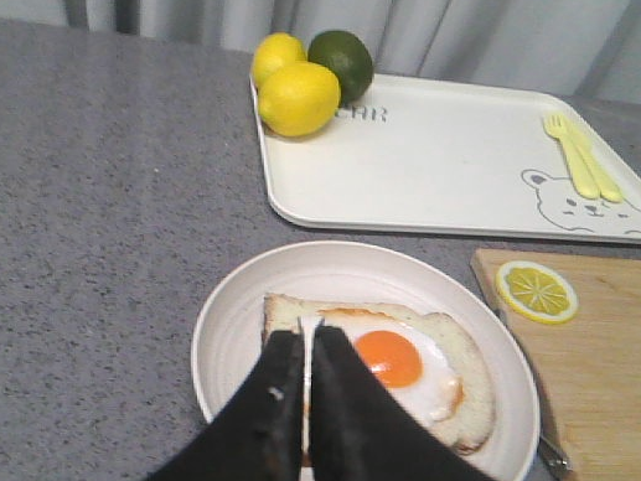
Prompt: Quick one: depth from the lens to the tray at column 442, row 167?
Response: 56.8 centimeters

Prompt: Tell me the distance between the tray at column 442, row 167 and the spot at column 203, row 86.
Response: 24.6 centimeters

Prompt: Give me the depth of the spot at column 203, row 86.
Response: 59.9 centimeters

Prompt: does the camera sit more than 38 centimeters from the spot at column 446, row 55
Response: yes

